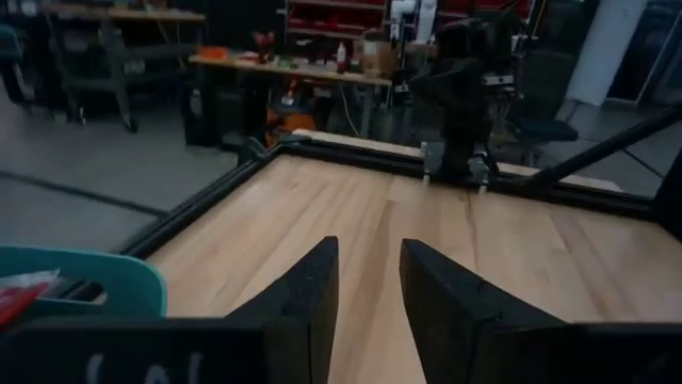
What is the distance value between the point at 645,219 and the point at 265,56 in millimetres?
2604

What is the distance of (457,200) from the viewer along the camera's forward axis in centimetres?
60.6

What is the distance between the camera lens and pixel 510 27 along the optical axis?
48.1cm

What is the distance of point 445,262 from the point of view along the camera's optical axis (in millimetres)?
85

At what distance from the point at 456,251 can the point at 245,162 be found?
0.428 m

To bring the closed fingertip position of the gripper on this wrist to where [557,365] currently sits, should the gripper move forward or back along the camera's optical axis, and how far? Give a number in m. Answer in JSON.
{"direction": "back", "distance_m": 0.069}

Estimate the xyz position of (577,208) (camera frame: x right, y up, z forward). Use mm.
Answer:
(424, -23, 621)

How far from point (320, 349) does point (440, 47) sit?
0.510 m

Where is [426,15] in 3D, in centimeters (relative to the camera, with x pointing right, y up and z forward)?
(51.8, 112.3, 213.8)

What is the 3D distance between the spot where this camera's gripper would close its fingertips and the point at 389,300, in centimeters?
28.3

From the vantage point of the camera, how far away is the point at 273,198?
0.548m

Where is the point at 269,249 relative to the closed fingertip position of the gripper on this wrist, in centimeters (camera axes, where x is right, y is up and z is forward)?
(-10.4, -4.8, 32.6)

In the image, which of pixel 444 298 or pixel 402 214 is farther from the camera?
pixel 402 214

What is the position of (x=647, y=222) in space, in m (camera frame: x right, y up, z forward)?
(0.534, -0.047, 0.600)

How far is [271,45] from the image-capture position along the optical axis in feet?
8.775

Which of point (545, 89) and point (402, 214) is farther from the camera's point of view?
point (545, 89)

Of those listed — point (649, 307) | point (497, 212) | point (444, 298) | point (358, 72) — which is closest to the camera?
point (444, 298)

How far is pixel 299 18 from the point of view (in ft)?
10.698

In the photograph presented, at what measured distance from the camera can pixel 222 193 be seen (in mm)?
537

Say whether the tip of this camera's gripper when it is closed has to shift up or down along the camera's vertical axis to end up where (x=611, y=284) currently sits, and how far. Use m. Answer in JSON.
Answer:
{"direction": "down", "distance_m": 0.094}

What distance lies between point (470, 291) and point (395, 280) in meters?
0.343

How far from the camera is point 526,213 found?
58.6 cm

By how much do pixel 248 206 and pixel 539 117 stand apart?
3.024 metres

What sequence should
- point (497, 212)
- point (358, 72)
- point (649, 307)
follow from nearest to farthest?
point (649, 307), point (497, 212), point (358, 72)

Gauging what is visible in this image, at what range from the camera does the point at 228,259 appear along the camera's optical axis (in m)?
0.416

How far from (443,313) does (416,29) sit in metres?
2.443

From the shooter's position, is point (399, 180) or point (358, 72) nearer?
point (399, 180)
